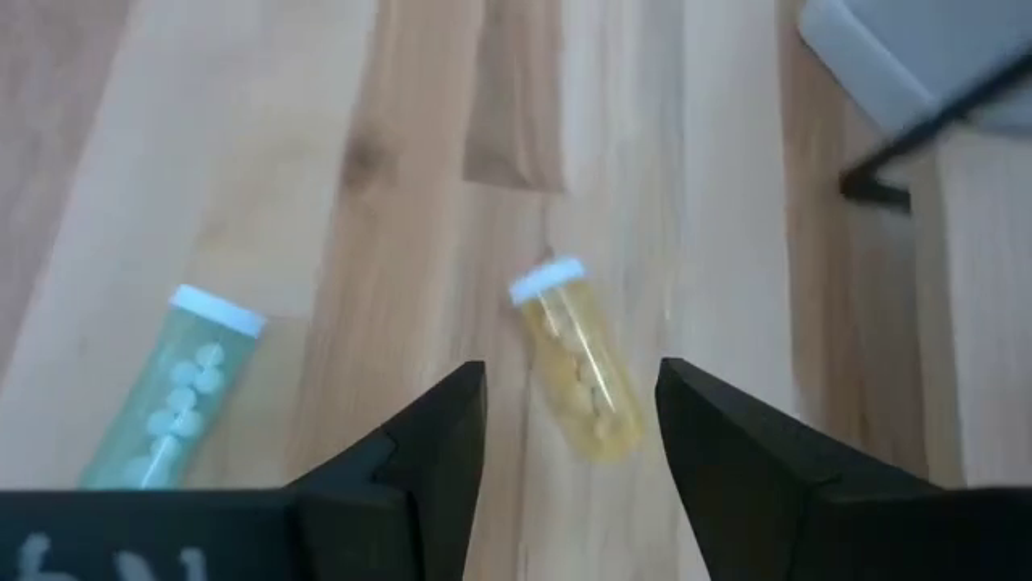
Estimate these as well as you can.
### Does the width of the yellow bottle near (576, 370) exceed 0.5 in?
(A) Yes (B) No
A

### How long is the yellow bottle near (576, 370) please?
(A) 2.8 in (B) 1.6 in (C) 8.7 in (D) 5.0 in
A

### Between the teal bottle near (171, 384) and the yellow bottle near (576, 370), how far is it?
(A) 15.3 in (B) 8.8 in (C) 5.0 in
C

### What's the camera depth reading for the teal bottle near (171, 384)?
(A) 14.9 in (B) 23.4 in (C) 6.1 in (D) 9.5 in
C

